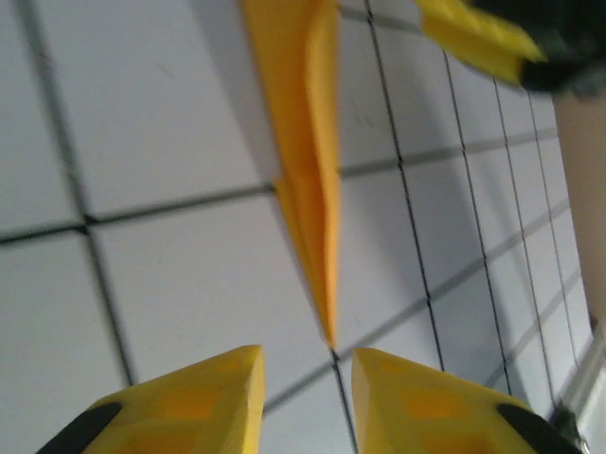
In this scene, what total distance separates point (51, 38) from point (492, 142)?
366 mm

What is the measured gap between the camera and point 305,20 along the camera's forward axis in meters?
0.21

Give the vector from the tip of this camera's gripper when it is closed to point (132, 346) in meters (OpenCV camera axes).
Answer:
(-0.065, 0.010, 0.046)

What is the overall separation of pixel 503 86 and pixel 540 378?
12.44 inches

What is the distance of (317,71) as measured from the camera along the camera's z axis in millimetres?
203

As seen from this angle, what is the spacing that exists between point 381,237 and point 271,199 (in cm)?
8.8

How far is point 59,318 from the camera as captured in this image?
0.12m

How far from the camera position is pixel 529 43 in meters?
0.14

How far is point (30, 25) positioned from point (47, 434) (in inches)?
5.42

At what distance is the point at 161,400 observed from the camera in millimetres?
67

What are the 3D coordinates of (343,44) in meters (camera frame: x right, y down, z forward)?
(0.026, -0.116, 0.233)

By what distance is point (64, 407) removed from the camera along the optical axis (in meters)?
0.12

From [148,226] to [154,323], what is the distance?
38 mm

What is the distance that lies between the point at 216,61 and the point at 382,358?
0.15m

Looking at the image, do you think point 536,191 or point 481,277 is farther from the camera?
point 536,191

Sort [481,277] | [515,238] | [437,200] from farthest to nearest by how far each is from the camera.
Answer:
[515,238] → [481,277] → [437,200]

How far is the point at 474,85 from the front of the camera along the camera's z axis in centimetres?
35.4

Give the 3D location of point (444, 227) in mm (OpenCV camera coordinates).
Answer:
(112, -1, 293)

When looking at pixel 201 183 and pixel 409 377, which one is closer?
pixel 409 377

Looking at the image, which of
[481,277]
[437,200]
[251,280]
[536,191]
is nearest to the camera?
[251,280]

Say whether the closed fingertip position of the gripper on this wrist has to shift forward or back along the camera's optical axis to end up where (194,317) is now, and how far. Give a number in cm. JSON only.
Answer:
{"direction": "forward", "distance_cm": 6.3}

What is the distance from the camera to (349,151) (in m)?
0.23

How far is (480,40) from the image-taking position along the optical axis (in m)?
0.19

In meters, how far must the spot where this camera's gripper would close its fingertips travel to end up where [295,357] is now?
0.10

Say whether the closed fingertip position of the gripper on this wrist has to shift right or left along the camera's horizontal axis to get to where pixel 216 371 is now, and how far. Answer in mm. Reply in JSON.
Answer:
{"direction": "left", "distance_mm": 19}

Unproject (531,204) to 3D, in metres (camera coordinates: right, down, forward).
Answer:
(0.263, -0.028, 0.424)

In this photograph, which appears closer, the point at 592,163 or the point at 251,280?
the point at 251,280
